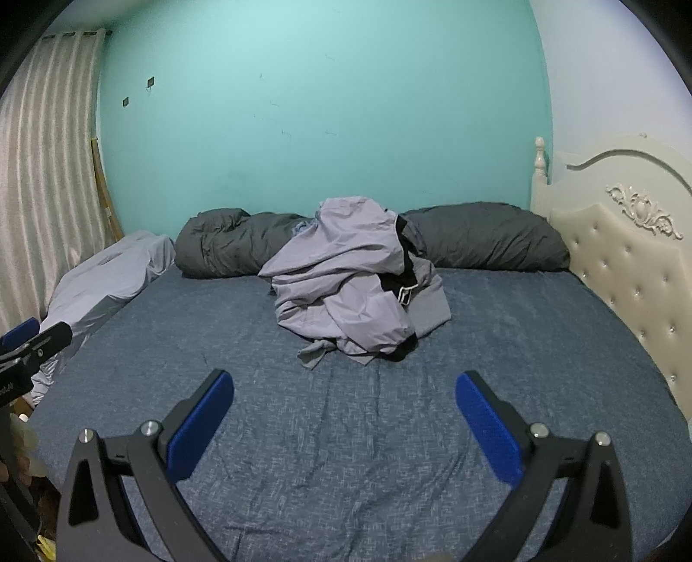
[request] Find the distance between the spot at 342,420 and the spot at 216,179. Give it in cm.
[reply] 140.7 cm
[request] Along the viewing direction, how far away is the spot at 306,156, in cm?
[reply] 118.3 cm
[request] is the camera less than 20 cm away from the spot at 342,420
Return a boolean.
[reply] false
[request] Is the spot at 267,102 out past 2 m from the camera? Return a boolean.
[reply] false
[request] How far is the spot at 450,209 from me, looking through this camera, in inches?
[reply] 44.4 in
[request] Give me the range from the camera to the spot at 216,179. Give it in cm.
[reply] 127.4 cm
